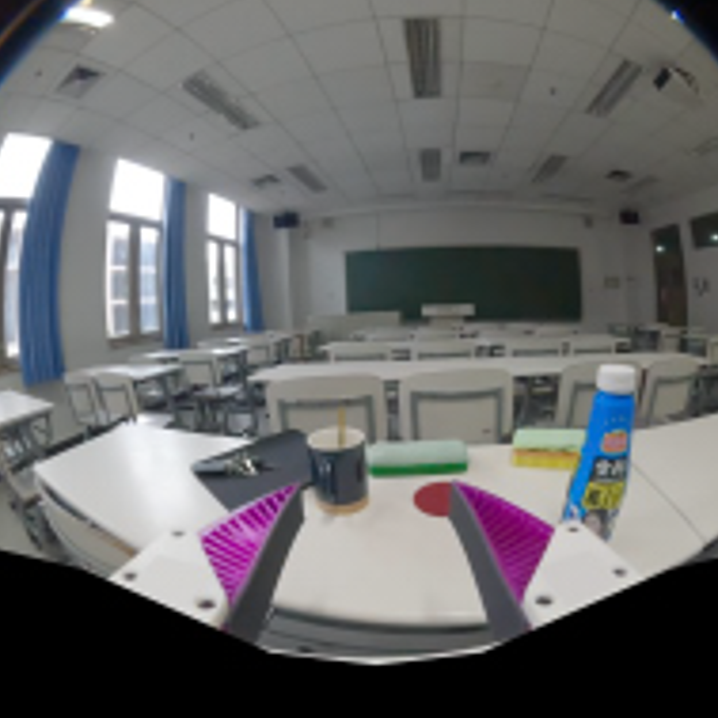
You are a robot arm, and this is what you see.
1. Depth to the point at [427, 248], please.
5.74 m
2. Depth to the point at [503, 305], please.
5.56 m
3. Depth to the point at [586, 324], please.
5.37 m
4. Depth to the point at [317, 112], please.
2.47 m
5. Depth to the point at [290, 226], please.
5.92 m
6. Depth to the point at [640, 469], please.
0.38 m
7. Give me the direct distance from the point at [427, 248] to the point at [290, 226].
2.61 m
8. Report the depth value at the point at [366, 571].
0.30 m
